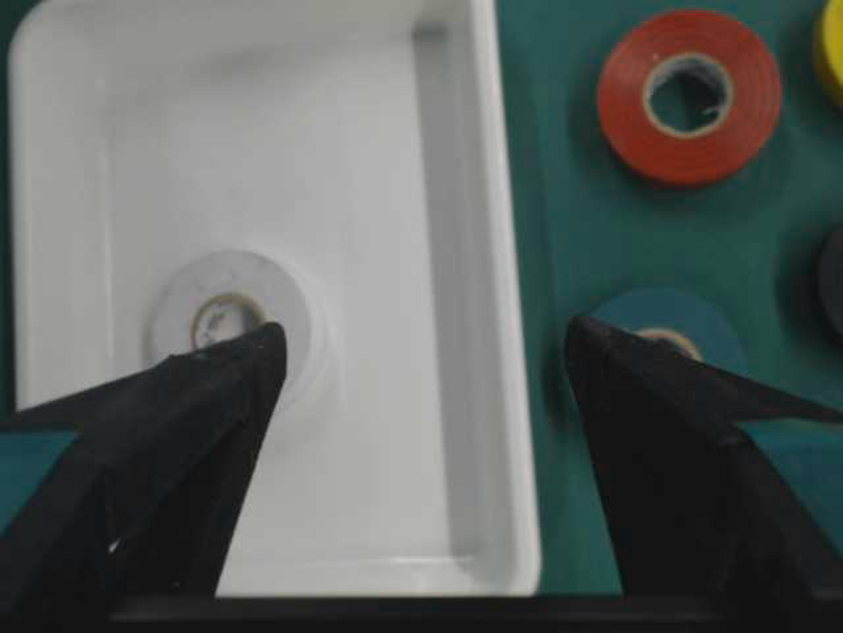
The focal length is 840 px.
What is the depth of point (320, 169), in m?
0.395
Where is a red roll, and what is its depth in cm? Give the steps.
Position in the image: (704, 42)
Endpoints: (624, 161), (753, 32)
Size in the image = √((753 − 624)² + (161 − 32)²) = 182 px
Real size ≈ 7.4 cm
Depth = focal length × real size ÷ size in the image = 840 × 7.4 ÷ 182 = 34.2 cm
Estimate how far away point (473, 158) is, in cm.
35.3
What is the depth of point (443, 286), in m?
0.379
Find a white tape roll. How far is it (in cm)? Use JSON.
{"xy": [232, 290], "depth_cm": 37.1}
